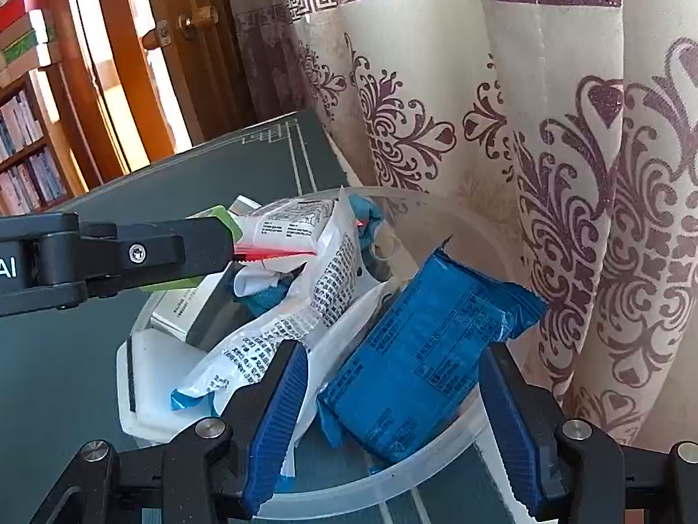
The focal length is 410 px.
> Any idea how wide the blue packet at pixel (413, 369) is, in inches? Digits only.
1.8
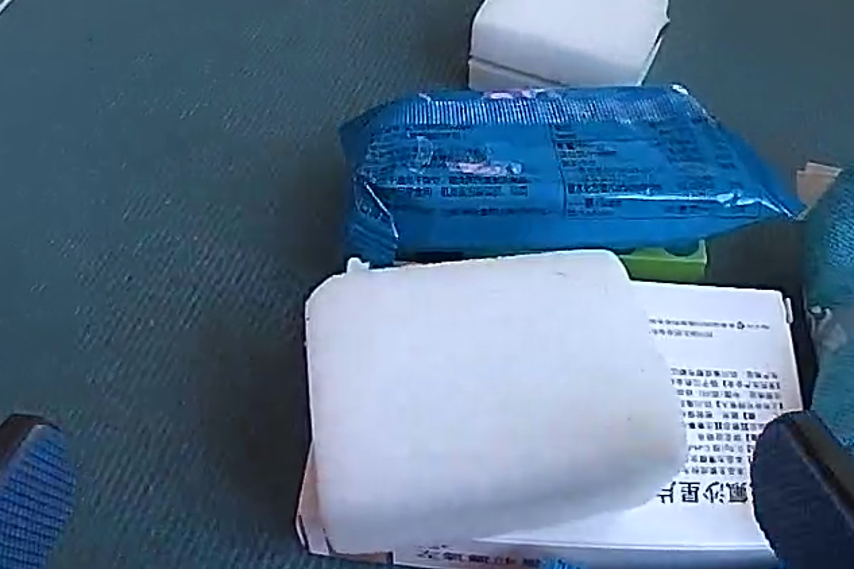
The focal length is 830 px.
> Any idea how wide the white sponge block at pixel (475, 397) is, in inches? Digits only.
2.4
